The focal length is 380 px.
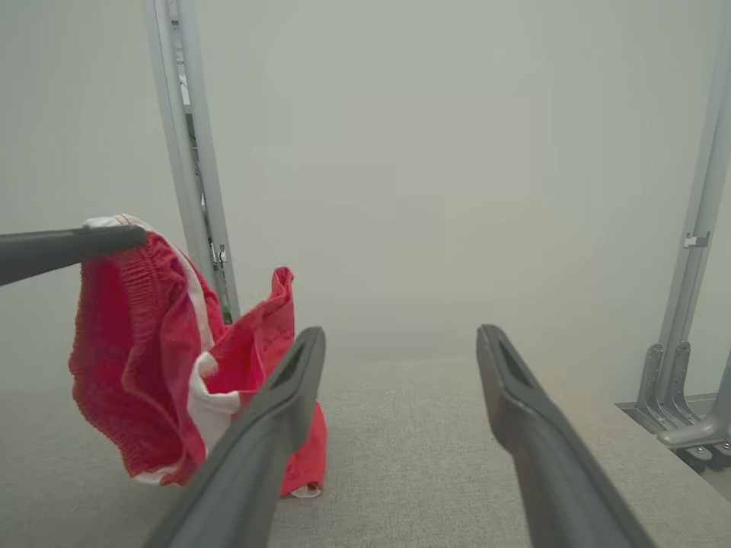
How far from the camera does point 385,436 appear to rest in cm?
36.2

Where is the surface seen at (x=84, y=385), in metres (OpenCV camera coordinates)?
(-0.165, 0.066, 0.226)

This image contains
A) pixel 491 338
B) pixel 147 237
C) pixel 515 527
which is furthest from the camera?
pixel 515 527

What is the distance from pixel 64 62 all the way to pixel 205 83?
0.762ft

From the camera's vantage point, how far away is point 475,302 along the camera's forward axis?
0.804m

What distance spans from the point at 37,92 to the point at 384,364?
2.490 feet

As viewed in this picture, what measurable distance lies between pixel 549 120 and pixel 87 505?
861mm

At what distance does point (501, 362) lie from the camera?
85 mm

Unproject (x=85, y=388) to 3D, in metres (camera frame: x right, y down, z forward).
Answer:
(-0.165, 0.068, 0.227)

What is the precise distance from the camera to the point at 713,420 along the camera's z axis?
28.13 inches

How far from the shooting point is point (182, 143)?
73.1 centimetres

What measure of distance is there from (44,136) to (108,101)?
134mm

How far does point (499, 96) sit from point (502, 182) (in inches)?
6.12

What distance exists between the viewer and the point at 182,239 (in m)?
0.760

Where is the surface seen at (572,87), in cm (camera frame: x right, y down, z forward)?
(39.0, -35.4, 70.6)

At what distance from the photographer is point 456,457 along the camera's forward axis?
0.328 metres

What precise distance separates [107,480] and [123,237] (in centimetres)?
25.6

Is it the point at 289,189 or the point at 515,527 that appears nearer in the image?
the point at 515,527

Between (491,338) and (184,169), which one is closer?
(491,338)

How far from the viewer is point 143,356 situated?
0.717ft

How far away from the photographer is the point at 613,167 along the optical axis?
738 millimetres

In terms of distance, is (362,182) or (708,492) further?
(362,182)

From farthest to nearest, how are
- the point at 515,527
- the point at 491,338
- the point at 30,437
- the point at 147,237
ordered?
1. the point at 30,437
2. the point at 515,527
3. the point at 147,237
4. the point at 491,338
